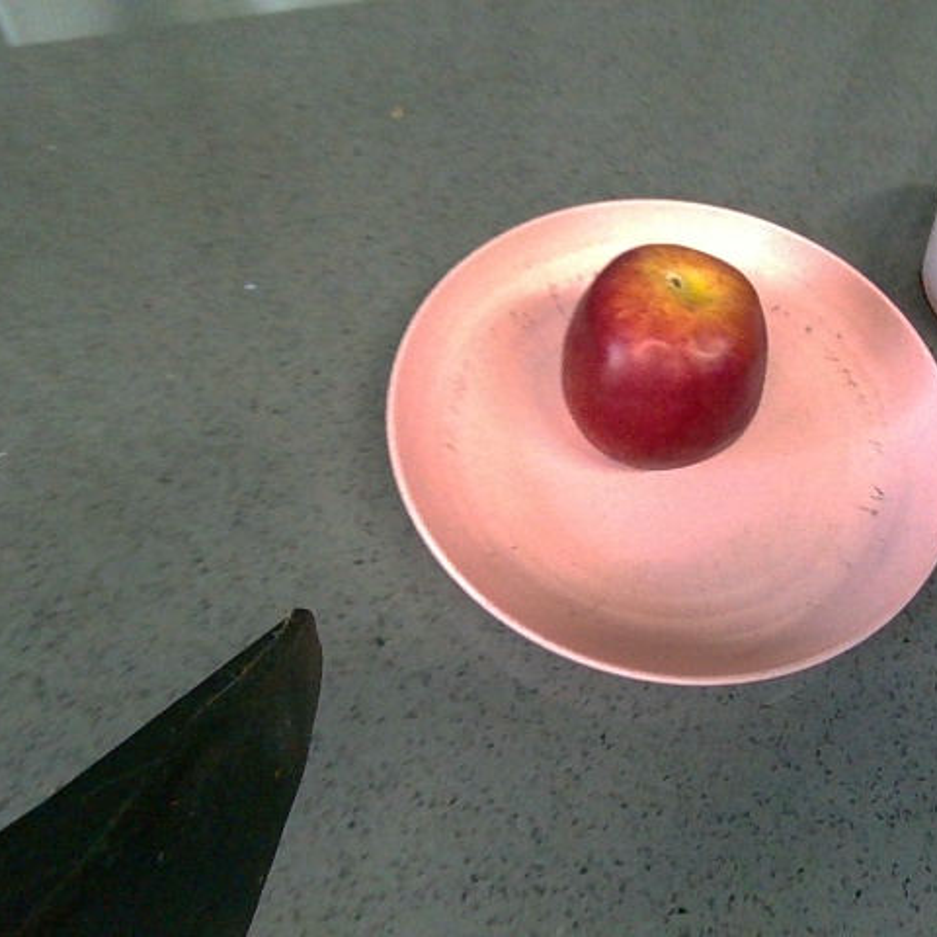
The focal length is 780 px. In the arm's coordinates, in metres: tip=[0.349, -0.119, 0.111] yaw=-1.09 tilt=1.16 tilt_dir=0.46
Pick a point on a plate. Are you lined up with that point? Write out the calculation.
Plate: pixel (520, 529)
Spot straight below the gripper: (543, 883)
Offset right in the picture: about -0.011 m
Offset up in the picture: about 0.121 m
Picture right, in the arm's axes = (cos(yaw), sin(yaw)) = (cos(-1.09), sin(-1.09)) = (0.462, -0.887)
Picture up, in the arm's axes = (-sin(yaw), cos(yaw)) = (0.887, 0.462)
Move = offset right * picture right + offset up * picture up = -0.011 * (0.462, -0.887) + 0.121 * (0.887, 0.462) = (0.102, 0.066) m
New position = tip + move = (0.349, -0.119) + (0.102, 0.066) = (0.451, -0.053) m
Length of the move = sqrt(0.102^2 + 0.066^2) = 0.121 m
Lined up (within 0.02 m)? 0.121 >= 0.02, so no
